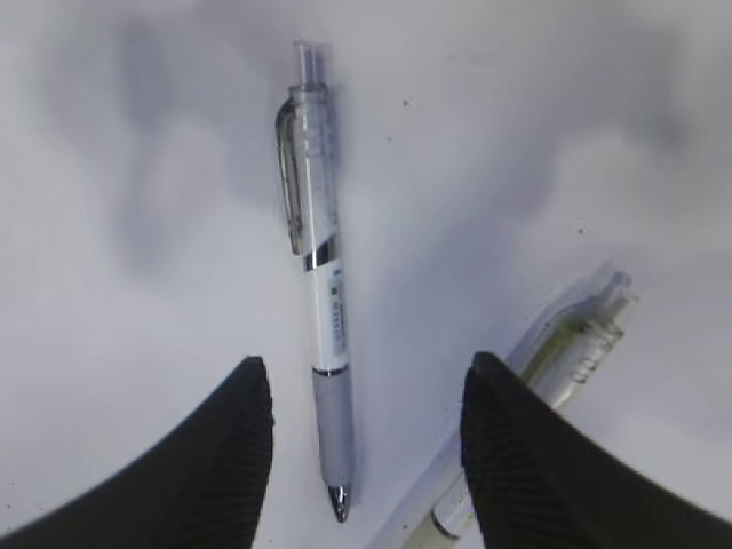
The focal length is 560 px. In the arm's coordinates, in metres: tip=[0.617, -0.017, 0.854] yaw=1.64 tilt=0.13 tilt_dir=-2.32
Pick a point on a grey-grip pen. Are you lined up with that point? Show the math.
Grey-grip pen: pixel (321, 297)
Going straight down, the gripper lands at: (374, 273)
Gap right in the image ~ -0.015 m
Gap up in the image ~ -0.005 m
Image right, in the arm's axes = (cos(yaw), sin(yaw)) = (cos(1.64), sin(1.64)) = (-0.069, 0.998)
Image up, in the arm's axes = (-sin(yaw), cos(yaw)) = (-0.998, -0.069)
Move = gap right * image right + gap up * image up = -0.015 * (-0.069, 0.998) + (-0.005) * (-0.998, -0.069) = (0.006, -0.015) m
Target = tip + move = (0.617, -0.017) + (0.006, -0.015) = (0.623, -0.032) m
Length of the move = sqrt(0.006**2 + (-0.015)**2) = 0.016 m
Lined up (within 0.02 m)? 0.016 < 0.02, so yes
